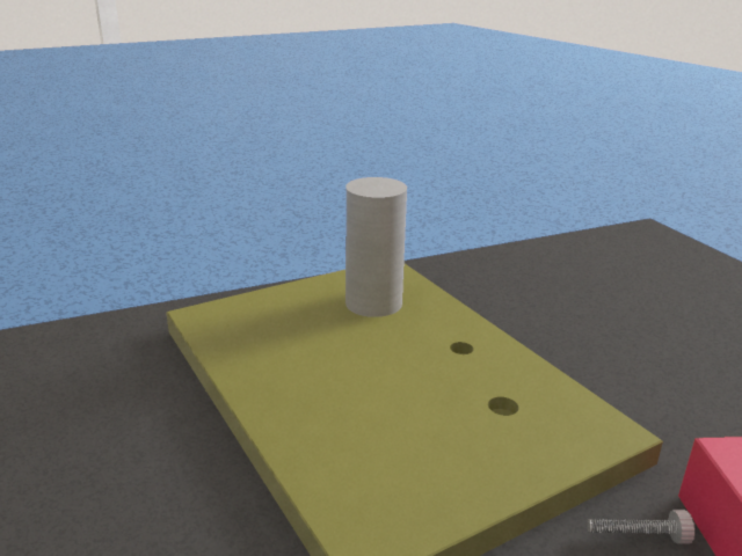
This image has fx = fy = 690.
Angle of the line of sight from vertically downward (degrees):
63
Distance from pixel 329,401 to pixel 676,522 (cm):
12.0
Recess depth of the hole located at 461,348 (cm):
0.6
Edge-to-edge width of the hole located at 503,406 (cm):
1.1
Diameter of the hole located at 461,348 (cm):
1.0
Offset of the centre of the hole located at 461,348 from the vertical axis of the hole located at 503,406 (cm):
4.0
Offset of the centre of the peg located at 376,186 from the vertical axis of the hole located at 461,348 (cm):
5.3
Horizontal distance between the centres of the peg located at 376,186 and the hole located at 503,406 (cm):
9.0
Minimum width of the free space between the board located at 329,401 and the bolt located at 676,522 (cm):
0.9
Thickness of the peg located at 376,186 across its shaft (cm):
2.6
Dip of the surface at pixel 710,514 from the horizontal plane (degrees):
90
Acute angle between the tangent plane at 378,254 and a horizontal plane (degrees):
90
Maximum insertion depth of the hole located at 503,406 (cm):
0.6
